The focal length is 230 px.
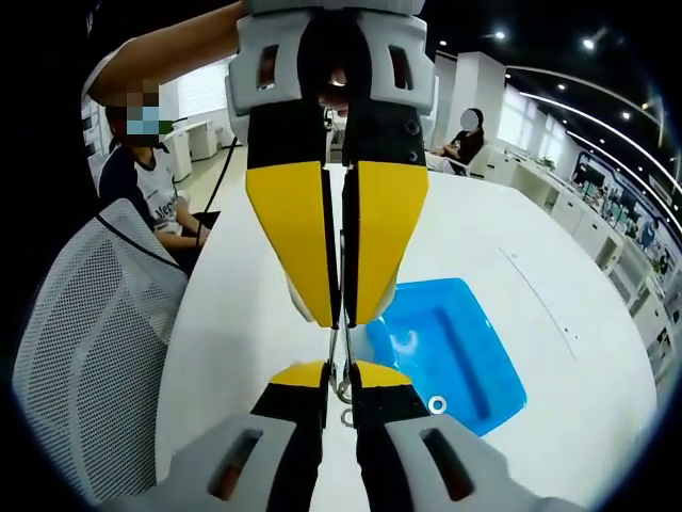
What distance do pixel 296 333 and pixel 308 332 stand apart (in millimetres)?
13

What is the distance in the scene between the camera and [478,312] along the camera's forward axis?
203 millimetres

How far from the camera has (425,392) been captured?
0.183 meters

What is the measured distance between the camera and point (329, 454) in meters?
0.137

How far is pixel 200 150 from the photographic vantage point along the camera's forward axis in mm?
3047

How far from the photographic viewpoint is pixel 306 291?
0.198ft

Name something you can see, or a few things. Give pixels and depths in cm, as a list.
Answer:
- container (458, 353): 21.6 cm

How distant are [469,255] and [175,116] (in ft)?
16.639

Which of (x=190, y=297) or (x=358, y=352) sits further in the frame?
(x=190, y=297)

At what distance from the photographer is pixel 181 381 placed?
6.37 inches

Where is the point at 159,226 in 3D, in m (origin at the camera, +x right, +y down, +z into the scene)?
(-0.611, -0.113, 0.558)

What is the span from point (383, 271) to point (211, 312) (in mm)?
251

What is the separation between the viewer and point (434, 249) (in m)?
0.367

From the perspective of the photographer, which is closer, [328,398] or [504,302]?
[328,398]

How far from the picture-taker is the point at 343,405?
0.571ft

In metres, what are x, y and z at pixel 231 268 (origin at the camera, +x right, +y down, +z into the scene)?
(-0.159, 0.011, 0.294)

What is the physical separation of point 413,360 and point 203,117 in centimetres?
482.7

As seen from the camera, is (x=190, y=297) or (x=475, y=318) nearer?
(x=475, y=318)
